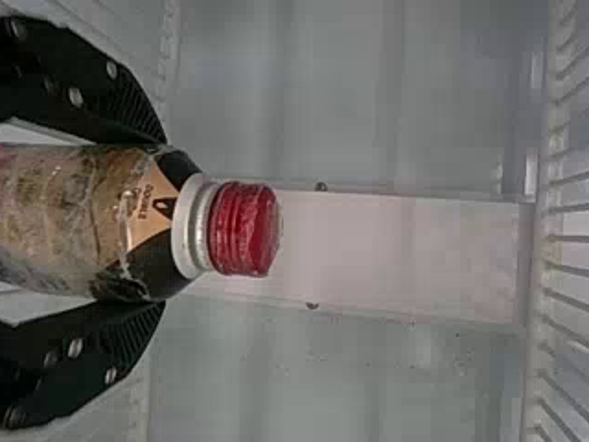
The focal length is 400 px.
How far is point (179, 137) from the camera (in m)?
0.338
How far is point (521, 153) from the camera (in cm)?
28.0
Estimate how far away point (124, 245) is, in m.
0.142
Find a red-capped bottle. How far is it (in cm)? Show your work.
Position in the image: (100, 221)
Edge pixels: (121, 299), (123, 146)
Size in the image = sqrt((123 - 121)**2 + (299 - 146)**2) = 153 px
Actual size ~ 5.9 cm
Depth = focal length * actual size / size in the image = 400 * 5.9 / 153 = 15.4 cm
